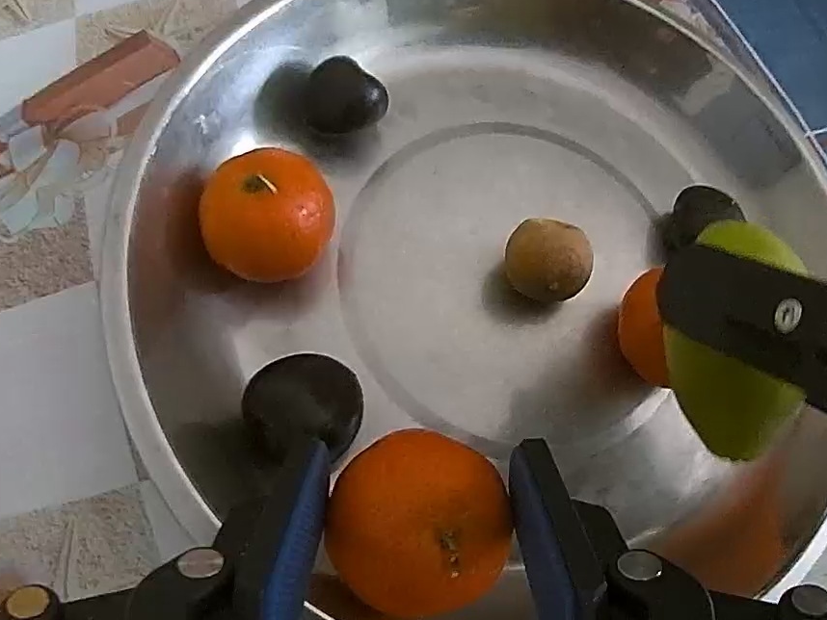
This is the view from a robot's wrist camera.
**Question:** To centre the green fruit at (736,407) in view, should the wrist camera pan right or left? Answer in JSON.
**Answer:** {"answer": "right"}

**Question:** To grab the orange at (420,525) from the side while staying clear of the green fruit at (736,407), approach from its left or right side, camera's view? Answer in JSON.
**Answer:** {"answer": "left"}

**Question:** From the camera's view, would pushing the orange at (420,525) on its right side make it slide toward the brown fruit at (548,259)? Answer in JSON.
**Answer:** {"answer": "no"}

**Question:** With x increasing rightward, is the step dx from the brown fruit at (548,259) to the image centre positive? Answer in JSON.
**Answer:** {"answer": "no"}

